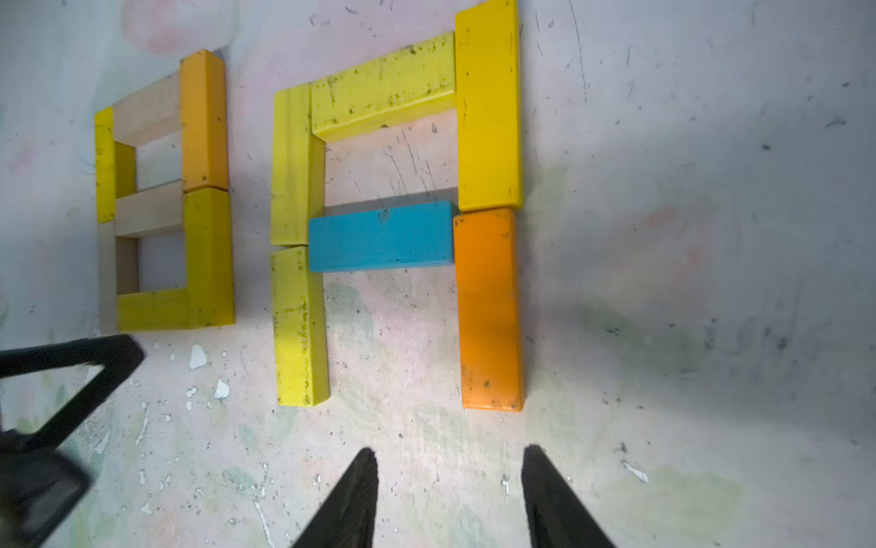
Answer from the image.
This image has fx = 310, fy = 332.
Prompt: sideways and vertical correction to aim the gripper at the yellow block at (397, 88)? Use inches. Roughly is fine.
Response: left 1 inch / up 4 inches

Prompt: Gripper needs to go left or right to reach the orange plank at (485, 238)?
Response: right

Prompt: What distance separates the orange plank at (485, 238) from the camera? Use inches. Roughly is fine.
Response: 6 inches

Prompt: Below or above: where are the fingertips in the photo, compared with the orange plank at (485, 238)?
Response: below

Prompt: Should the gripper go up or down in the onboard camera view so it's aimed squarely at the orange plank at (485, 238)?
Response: up

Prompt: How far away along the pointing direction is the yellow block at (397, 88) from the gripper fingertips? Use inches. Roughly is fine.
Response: 5 inches

